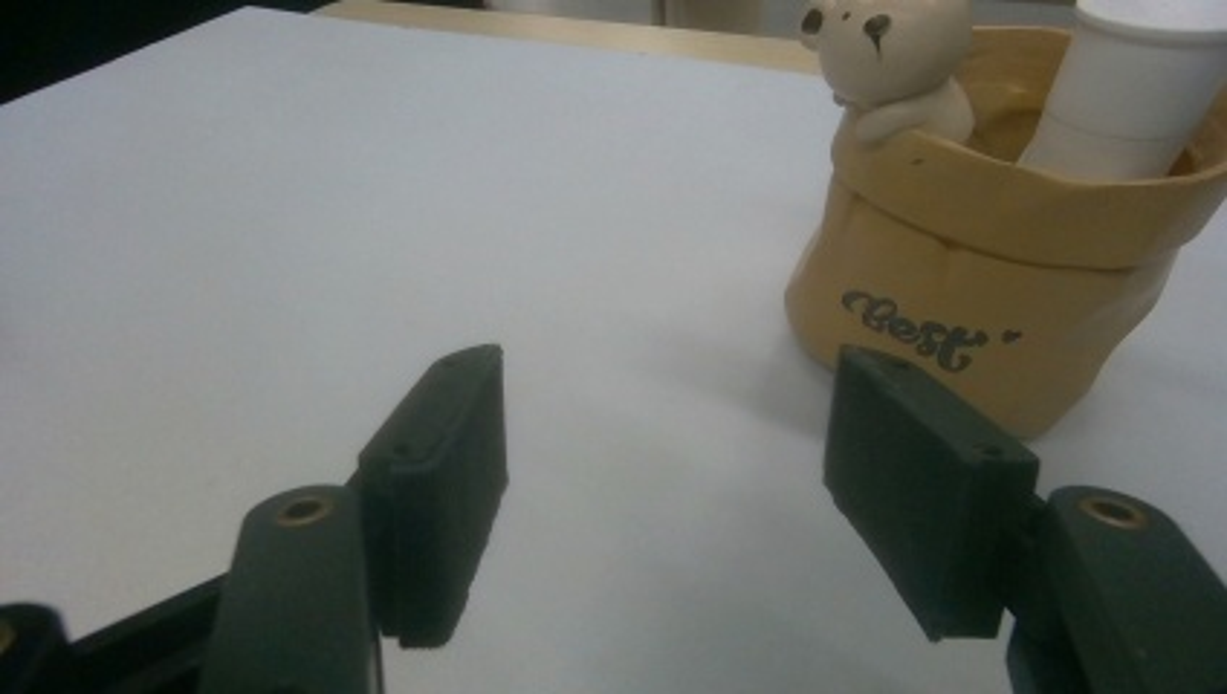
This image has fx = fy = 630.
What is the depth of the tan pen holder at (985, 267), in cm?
12.7
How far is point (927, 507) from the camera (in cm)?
7.5
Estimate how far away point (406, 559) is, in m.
0.07
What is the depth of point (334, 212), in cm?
28.3
